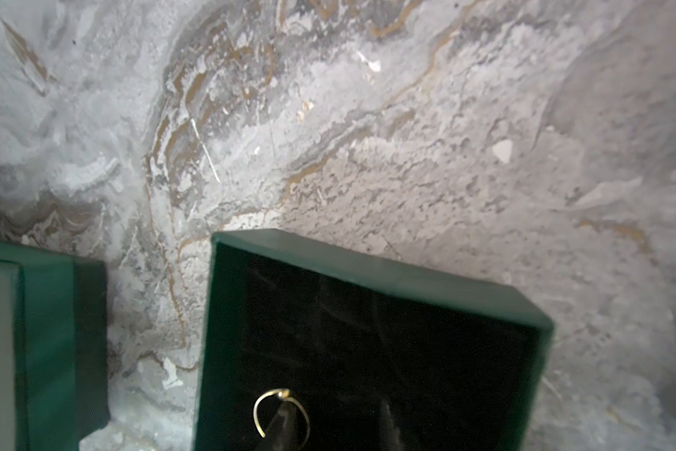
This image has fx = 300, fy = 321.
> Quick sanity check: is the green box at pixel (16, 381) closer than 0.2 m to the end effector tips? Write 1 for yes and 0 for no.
1
